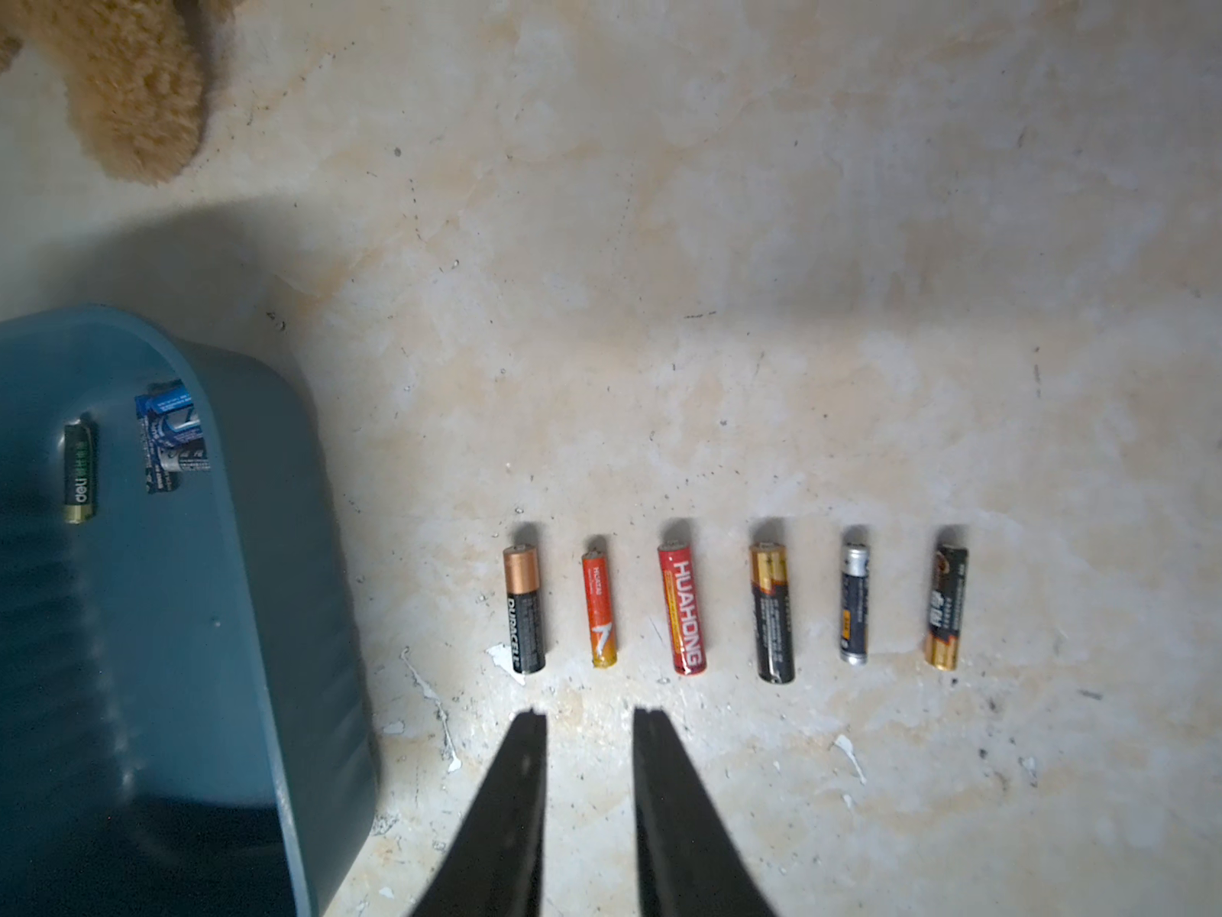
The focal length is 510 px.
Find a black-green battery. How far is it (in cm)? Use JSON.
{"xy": [80, 444], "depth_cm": 24.1}
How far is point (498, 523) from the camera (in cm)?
22.3
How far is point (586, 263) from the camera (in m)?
0.212
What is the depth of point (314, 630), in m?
0.201
